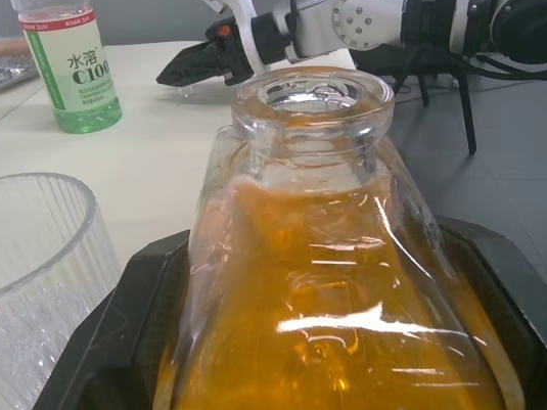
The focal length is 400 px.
Tell me the distance between pixel (85, 273) and pixel (343, 37). Report lengths in centimeters. Reply in plain English.
~32.0 cm
Compute the depth of pixel (405, 354) in camera coordinates. Report lengths in centimeters. Reply in plain English.
That's 6.3 cm.
Tell me how far into the scene pixel (343, 37) sits, measured from the camera. Report lengths in centimeters. Reply in plain English.
About 36.3 cm.
camera to pixel (236, 42) distance pls
Report lengths in centimeters. Reply in plain English.
Depth: 38.6 cm.
